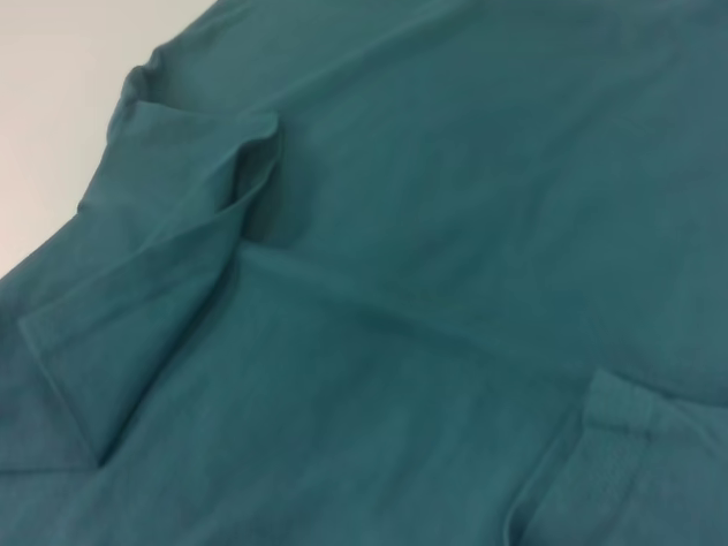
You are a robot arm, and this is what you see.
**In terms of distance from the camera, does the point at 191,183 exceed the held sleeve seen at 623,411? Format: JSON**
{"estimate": true}

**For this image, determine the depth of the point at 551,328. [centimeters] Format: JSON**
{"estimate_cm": 26.9}

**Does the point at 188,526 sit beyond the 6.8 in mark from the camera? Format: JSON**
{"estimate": true}

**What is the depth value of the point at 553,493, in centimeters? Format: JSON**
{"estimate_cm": 23.2}

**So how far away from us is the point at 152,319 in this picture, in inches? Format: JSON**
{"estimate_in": 12.2}

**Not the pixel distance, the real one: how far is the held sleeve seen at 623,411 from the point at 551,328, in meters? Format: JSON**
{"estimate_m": 0.044}

